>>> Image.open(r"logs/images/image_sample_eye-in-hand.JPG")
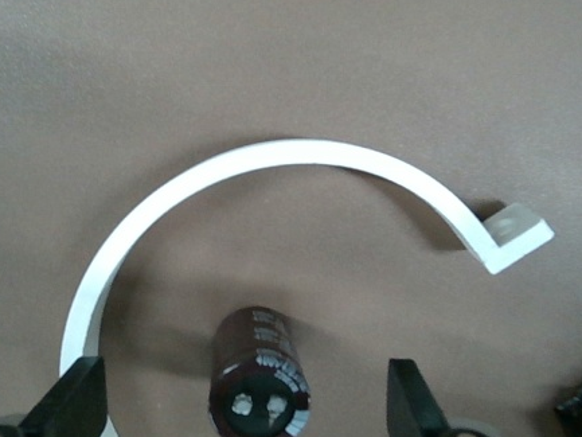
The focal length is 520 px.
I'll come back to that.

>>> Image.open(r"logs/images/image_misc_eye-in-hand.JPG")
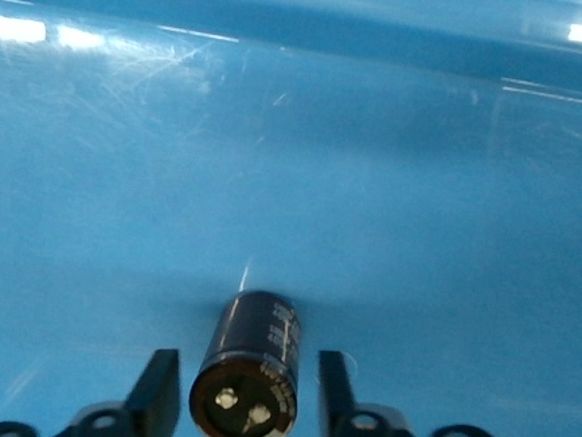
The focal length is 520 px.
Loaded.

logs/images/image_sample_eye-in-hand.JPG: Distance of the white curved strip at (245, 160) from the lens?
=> Approximately 16.1 cm
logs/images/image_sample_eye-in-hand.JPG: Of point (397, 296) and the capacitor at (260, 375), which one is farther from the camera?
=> Point (397, 296)
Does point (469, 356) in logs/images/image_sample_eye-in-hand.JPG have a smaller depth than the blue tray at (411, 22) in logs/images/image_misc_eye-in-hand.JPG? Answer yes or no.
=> No
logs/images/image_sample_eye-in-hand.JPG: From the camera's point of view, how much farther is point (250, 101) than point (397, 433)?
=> Approximately 3.3 cm
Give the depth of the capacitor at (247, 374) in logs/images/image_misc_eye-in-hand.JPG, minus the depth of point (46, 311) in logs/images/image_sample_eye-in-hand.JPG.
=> -4.6 cm
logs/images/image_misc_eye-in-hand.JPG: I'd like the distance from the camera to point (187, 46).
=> Approximately 16.3 cm
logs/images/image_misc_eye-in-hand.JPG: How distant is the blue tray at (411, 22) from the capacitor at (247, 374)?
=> Approximately 10.2 cm
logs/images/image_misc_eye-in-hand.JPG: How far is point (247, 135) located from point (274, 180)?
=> Approximately 1.8 cm
